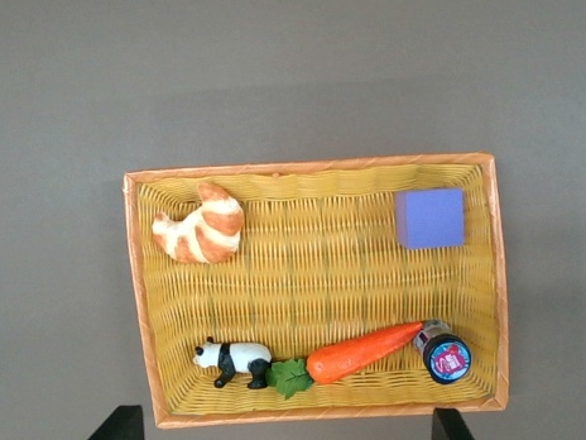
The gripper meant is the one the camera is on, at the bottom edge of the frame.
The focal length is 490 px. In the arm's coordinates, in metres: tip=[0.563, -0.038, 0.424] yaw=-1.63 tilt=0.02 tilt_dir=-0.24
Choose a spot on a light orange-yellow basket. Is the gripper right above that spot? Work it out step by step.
Light orange-yellow basket: at (321, 275)
Where the gripper would land: (309, 280)
Error right in the image ≈ 0.015 m
Error up in the image ≈ 0.006 m
Image right, in the arm's axes = (cos(yaw), sin(yaw)) = (cos(-1.63), sin(-1.63)) = (-0.059, -0.998)
Image up, in the arm's axes = (-sin(yaw), cos(yaw)) = (0.998, -0.059)
Move = error right × image right + error up × image up = 0.015 × (-0.059, -0.998) + 0.006 × (0.998, -0.059) = (0.005, -0.015) m
New position = tip + move = (0.563, -0.038) + (0.005, -0.015) = (0.568, -0.053) m
Length of the move = √(0.005² + (-0.015)²) = 0.016 m
Lined up (within 0.02 m)? 0.016 < 0.02, so yes
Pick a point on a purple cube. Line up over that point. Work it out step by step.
Purple cube: at (428, 214)
Where the gripper would land: (309, 280)
Error right in the image ≈ 0.130 m
Error up in the image ≈ 0.076 m
Image right, in the arm's axes = (cos(yaw), sin(yaw)) = (cos(-1.63), sin(-1.63)) = (-0.059, -0.998)
Image up, in the arm's axes = (-sin(yaw), cos(yaw)) = (0.998, -0.059)
Move = error right × image right + error up × image up = 0.130 × (-0.059, -0.998) + 0.076 × (0.998, -0.059) = (0.068, -0.134) m
New position = tip + move = (0.563, -0.038) + (0.068, -0.134) = (0.631, -0.172) m
Length of the move = √(0.068² + (-0.134)²) = 0.150 m
Already lined up (within 0.02 m)? 0.150 ≥ 0.02, so no
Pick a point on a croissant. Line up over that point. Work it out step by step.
Croissant: at (206, 237)
Where the gripper would land: (309, 280)
Error right in the image ≈ -0.110 m
Error up in the image ≈ 0.056 m
Image right, in the arm's axes = (cos(yaw), sin(yaw)) = (cos(-1.63), sin(-1.63)) = (-0.059, -0.998)
Image up, in the arm's axes = (-sin(yaw), cos(yaw)) = (0.998, -0.059)
Move = error right × image right + error up × image up = -0.110 × (-0.059, -0.998) + 0.056 × (0.998, -0.059) = (0.062, 0.106) m
New position = tip + move = (0.563, -0.038) + (0.062, 0.106) = (0.625, 0.068) m
Length of the move = √(0.062² + 0.106²) = 0.123 m
Already lined up (within 0.02 m)? 0.123 ≥ 0.02, so no
